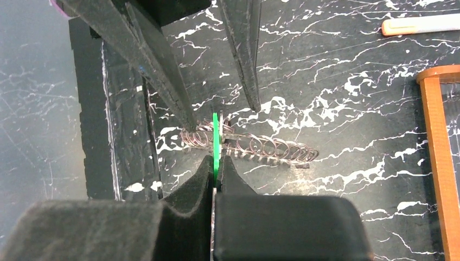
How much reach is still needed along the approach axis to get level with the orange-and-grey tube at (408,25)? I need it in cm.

Roughly 25.6 centimeters.

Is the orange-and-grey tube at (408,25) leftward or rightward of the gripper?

Right, judging by the image.

